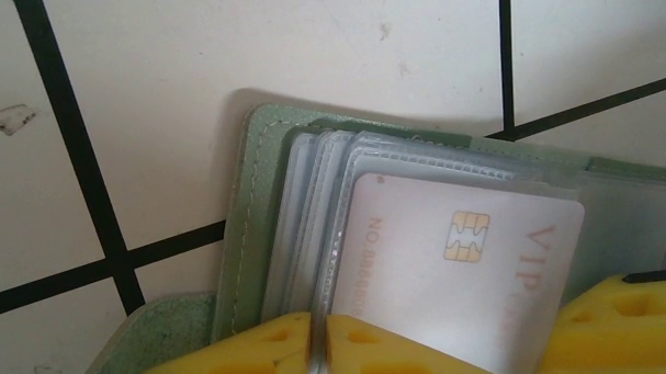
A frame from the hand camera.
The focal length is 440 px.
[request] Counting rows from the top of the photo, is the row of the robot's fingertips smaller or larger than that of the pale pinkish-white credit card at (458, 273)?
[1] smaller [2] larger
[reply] 2
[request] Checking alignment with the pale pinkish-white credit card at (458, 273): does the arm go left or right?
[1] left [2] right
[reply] 2
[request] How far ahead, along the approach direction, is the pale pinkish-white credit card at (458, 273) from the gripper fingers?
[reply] 0.9 centimeters
